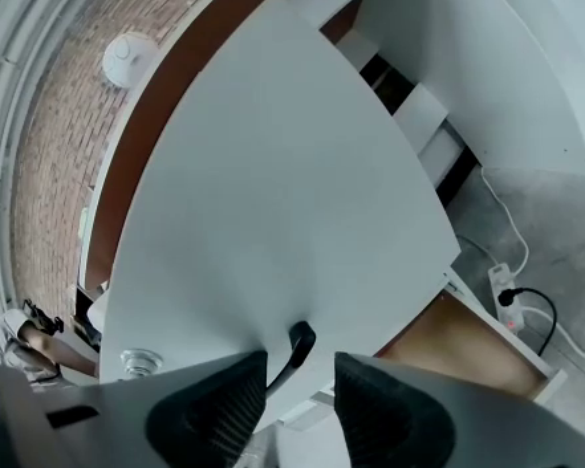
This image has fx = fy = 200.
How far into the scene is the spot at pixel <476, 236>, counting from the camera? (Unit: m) 0.521
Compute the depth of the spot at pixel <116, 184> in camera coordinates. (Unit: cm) 19.6
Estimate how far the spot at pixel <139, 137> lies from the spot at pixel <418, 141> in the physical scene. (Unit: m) 0.756
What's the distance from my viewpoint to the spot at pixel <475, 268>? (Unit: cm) 46.4
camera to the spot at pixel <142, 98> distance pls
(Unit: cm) 15.8
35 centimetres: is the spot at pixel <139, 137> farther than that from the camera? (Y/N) N
